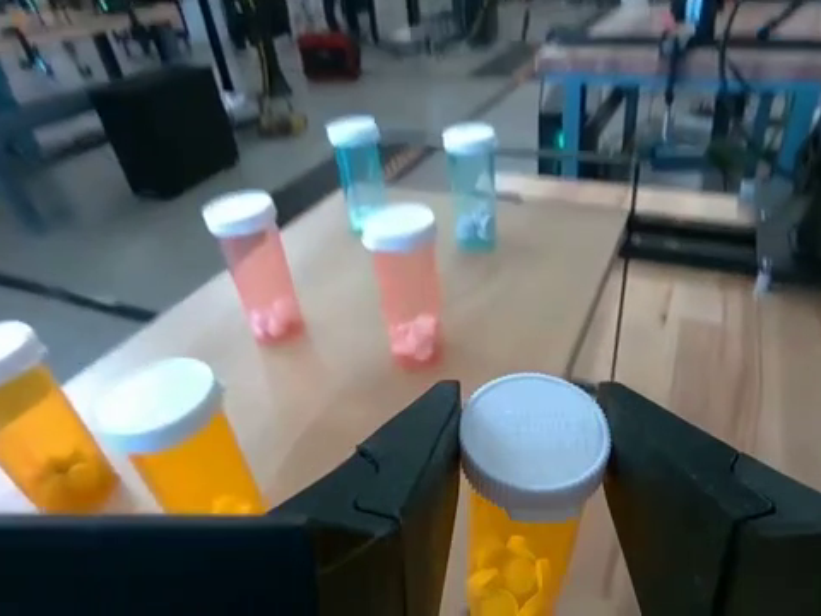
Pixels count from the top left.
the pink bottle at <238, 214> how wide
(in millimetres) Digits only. 23
